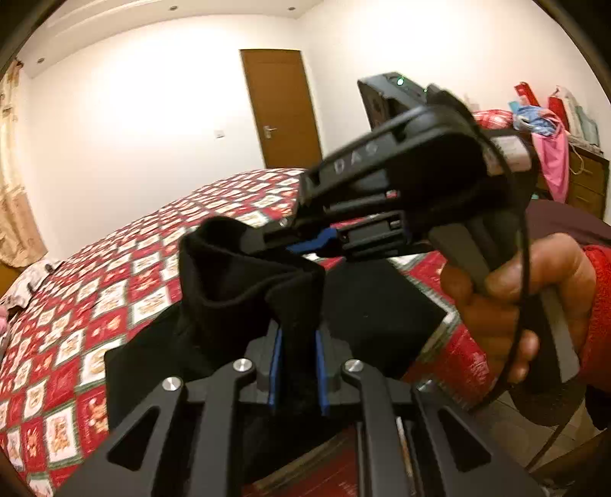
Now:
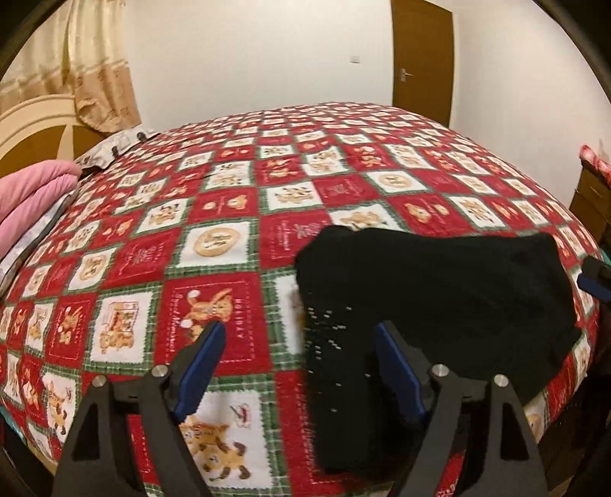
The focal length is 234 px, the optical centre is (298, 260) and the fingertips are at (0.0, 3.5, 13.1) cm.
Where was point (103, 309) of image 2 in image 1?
[48, 425]
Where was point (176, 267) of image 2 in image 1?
[80, 385]
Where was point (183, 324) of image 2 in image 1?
[91, 423]
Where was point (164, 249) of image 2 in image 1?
[72, 374]
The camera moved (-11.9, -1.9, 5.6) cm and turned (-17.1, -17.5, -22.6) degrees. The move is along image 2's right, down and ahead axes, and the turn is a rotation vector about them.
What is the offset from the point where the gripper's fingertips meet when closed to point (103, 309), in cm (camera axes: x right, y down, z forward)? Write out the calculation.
In image 1: (48, 425)
Lens distortion: too large to triangulate
Depth by eye ≈ 17.9 cm
Right of the camera ≈ -20.6 cm
Down from the camera ≈ 5.1 cm
Offset = (right, down, depth) - fingertips = (-20.6, 5.1, 17.9) - (0.0, 3.5, 13.1) = (-20.6, 1.6, 4.8) cm
Between the fingers? no
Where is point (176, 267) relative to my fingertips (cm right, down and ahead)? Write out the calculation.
In image 1: (80, 385)
Lens distortion: too large to triangulate
Depth by eye ≈ 21.5 cm
Right of the camera ≈ -12.4 cm
Down from the camera ≈ 0.6 cm
Offset = (right, down, depth) - fingertips = (-12.4, 0.6, 21.5) - (0.0, 3.5, 13.1) = (-12.4, -2.9, 8.4) cm
Between the fingers? no
